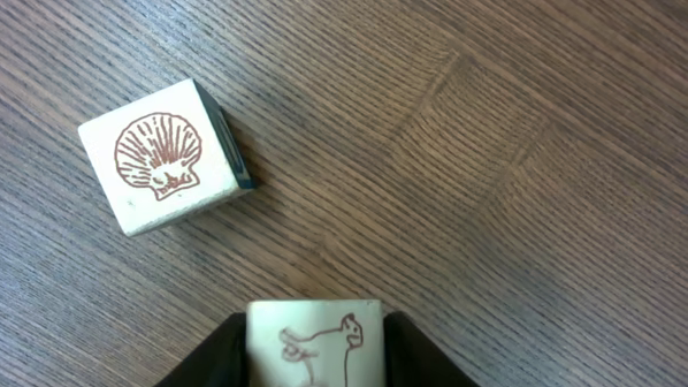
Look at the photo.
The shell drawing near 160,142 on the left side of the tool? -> Yes
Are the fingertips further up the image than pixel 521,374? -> Yes
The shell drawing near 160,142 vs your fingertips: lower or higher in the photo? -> Higher
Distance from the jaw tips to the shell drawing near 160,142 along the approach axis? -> 15 mm
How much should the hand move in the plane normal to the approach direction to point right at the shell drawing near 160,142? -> Left: 37 mm, up: 46 mm
